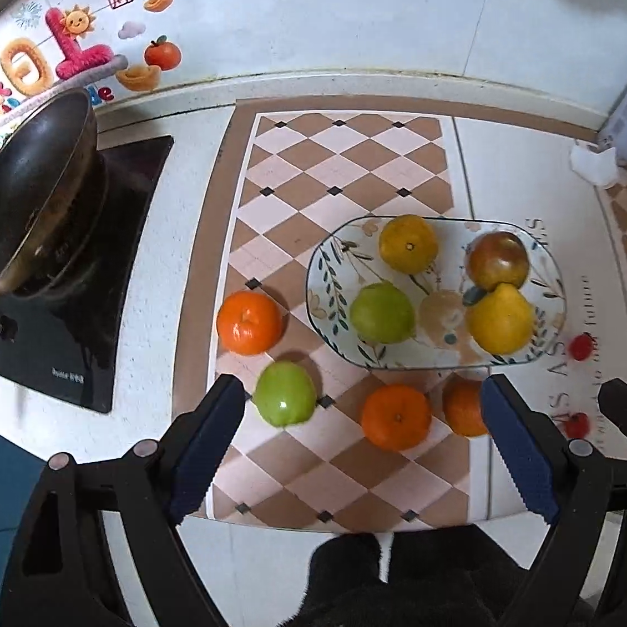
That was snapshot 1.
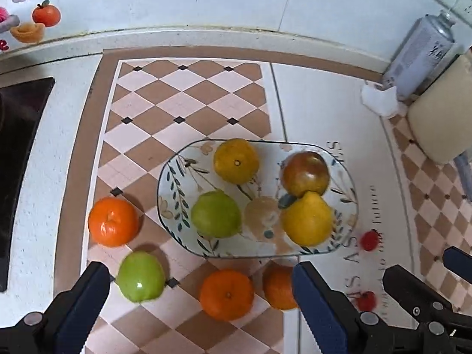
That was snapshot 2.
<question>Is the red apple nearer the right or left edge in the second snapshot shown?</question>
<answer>Left</answer>
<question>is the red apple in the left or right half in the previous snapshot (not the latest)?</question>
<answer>Left</answer>
